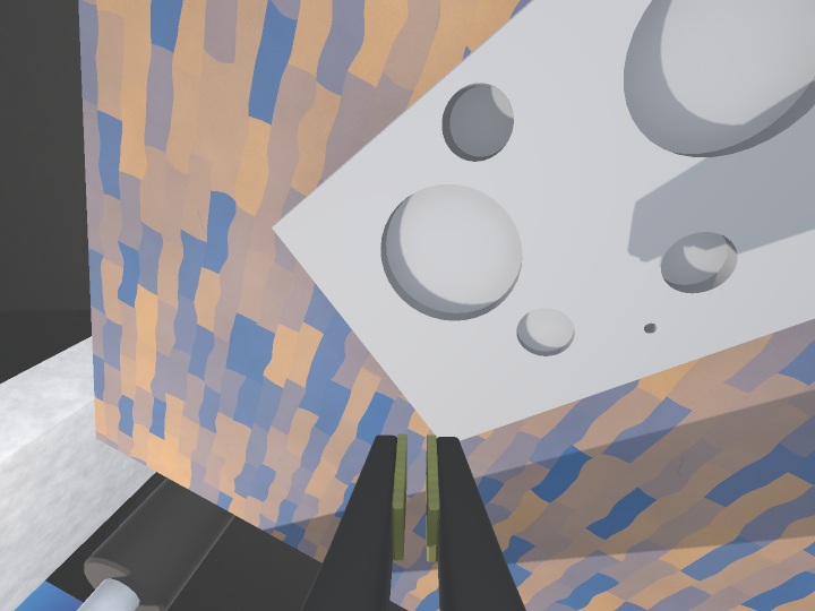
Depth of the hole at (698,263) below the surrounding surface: 0.7 centimetres
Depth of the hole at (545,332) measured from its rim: 0.3 centimetres
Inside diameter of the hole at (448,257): 5.2 centimetres
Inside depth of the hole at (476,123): 1.5 centimetres
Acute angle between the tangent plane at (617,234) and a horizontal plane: 0°
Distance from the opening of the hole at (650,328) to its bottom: 0.5 centimetres
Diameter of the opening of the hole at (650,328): 0.4 centimetres
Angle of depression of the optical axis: 60°
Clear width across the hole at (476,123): 2.2 centimetres
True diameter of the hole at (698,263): 2.0 centimetres
